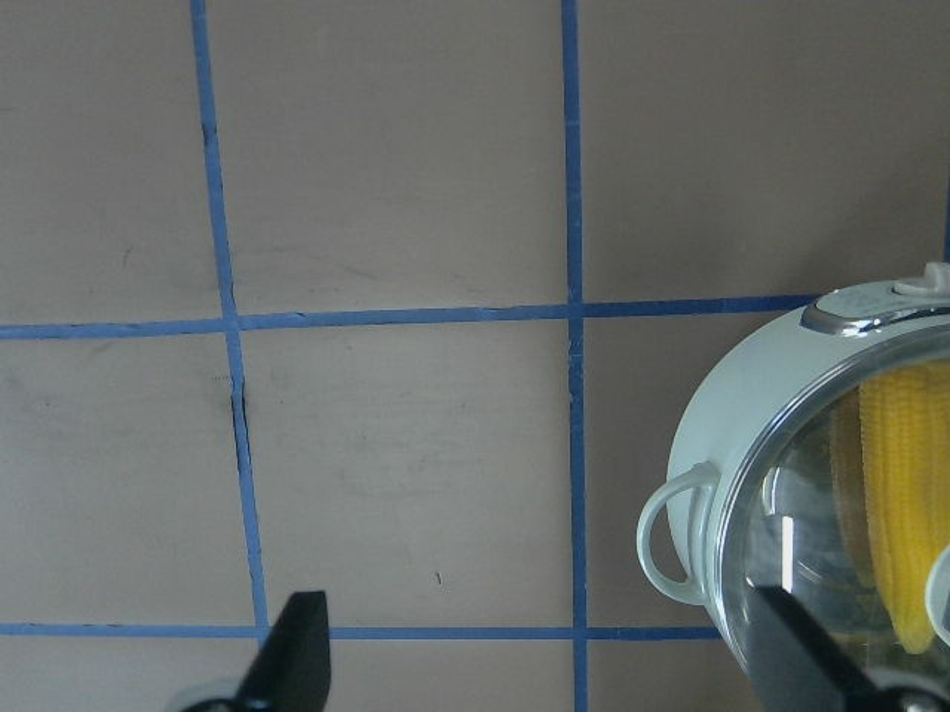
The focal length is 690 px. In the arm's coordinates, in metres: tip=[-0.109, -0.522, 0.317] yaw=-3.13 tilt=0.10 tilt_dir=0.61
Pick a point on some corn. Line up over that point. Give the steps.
Corn: pixel (906, 404)
Spot straight below the gripper: (536, 366)
Gap right in the picture ≈ 0.199 m
Gap up in the picture ≈ -0.003 m
Picture right, in the arm's axes = (cos(yaw), sin(yaw)) = (cos(-3.13), sin(-3.13)) = (-1.000, -0.012)
Picture up, in the arm's axes = (-sin(yaw), cos(yaw)) = (0.012, -1.000)
Move = gap right × picture right + gap up × picture up = 0.199 × (-1.000, -0.012) + (-0.003) × (0.012, -1.000) = (-0.199, 0.001) m
New position = tip + move = (-0.109, -0.522) + (-0.199, 0.001) = (-0.308, -0.521) m
Length of the move = √((-0.199)² + 0.001²) = 0.199 m
Lined up to begin with (within 0.02 m)? 0.199 ≥ 0.02, so no
